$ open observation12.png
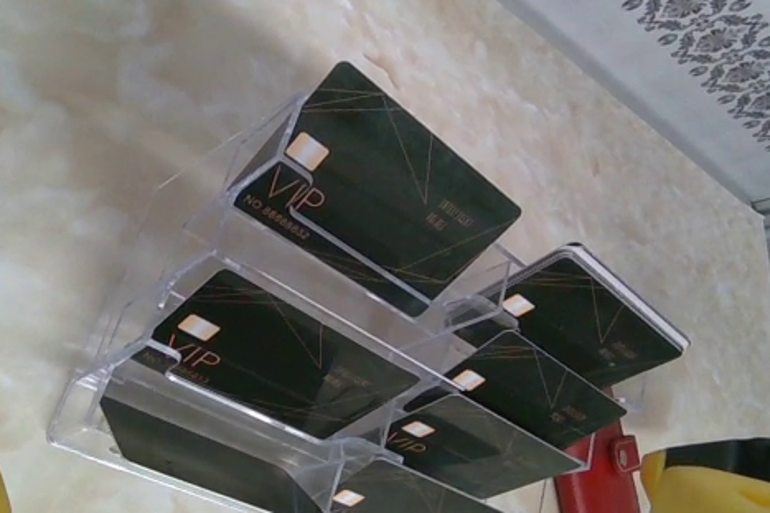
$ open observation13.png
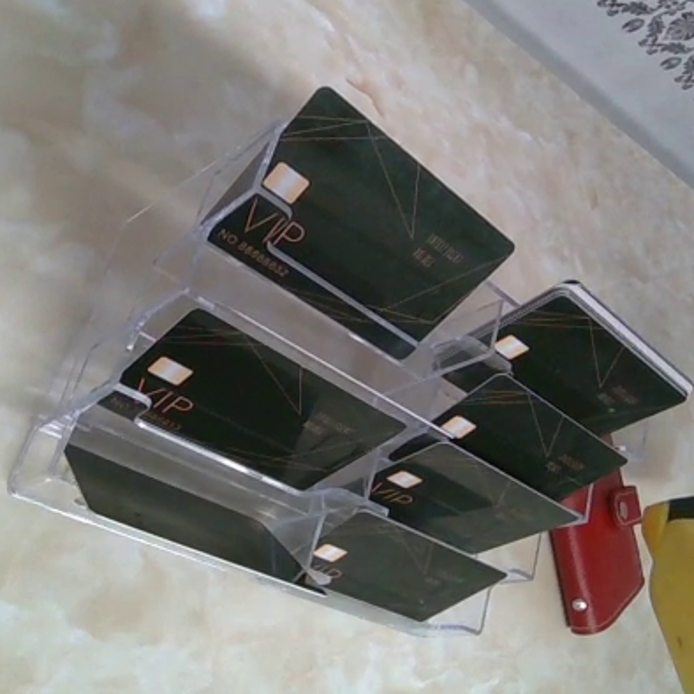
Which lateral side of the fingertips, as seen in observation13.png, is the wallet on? Right
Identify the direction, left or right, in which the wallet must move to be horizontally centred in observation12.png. Left
